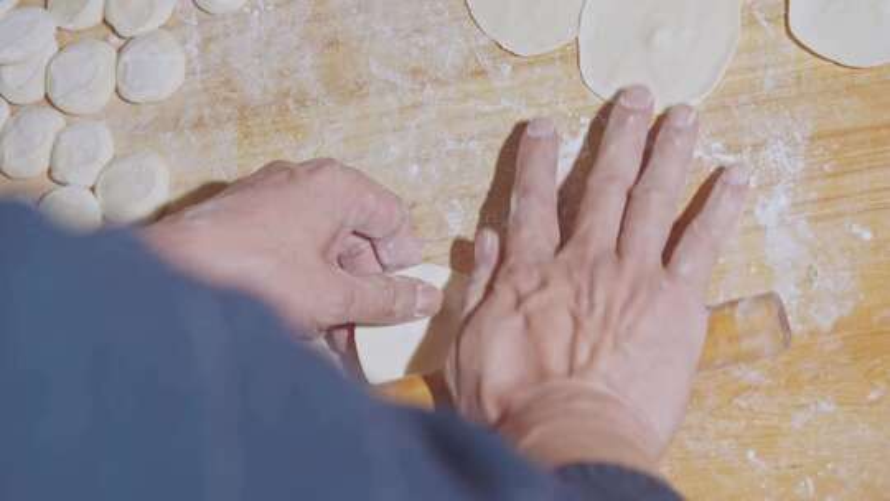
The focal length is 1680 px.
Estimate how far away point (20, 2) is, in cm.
101.2
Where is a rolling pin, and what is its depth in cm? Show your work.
Location: (721, 346)
Endpoints: (381, 396), (786, 323)
Size in the image = √((786 - 381)² + (396 - 323)²) = 412 px
Physical size ≈ 20.1 cm
Distance = focal length · physical size / size in the image = 1680 · 20.1 / 412 = 82.0 cm
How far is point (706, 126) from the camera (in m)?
0.876
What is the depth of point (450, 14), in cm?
92.8
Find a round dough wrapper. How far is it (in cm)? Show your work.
Location: (414, 335)
Endpoints: (370, 381), (465, 279)
Size in the image = √((465 - 370)² + (381 - 279)²) = 139 px
Physical size ≈ 7.3 cm
Distance = focal length · physical size / size in the image = 1680 · 7.3 / 139 = 88.2 cm
